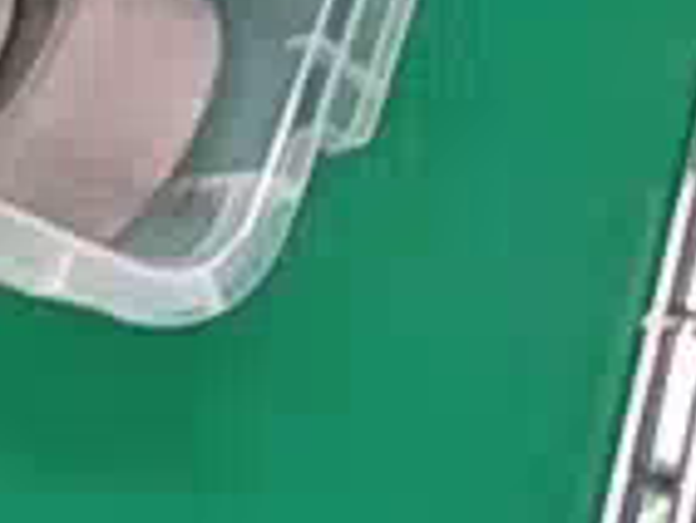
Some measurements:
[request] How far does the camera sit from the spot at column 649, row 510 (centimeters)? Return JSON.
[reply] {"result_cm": 53.5}
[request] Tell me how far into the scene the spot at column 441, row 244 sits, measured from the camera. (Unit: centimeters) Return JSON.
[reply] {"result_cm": 51.0}
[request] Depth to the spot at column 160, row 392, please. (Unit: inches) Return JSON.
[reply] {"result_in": 16.9}
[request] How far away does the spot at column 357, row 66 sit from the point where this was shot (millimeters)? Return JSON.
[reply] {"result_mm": 314}
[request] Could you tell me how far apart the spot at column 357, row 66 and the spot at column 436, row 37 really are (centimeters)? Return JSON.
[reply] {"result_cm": 20.6}
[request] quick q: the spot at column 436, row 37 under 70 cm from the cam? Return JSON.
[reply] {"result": true}
